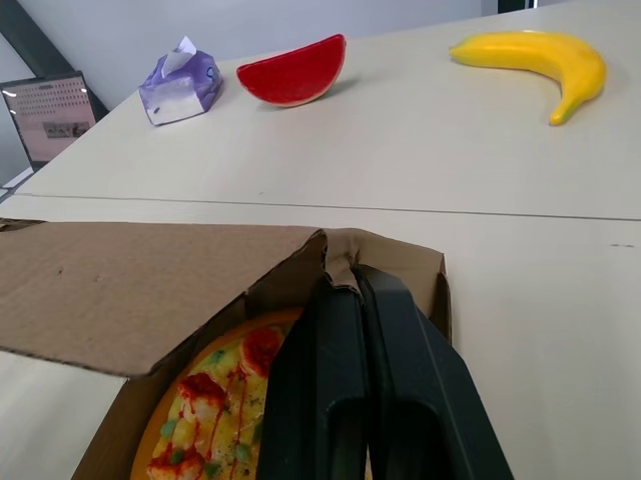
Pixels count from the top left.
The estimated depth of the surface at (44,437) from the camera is 28.1 cm.
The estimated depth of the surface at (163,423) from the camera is 22.2 cm.
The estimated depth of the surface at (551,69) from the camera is 37.8 cm.
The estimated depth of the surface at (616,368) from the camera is 19.8 cm.
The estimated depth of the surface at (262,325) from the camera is 23.0 cm.
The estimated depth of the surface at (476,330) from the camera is 23.2 cm.
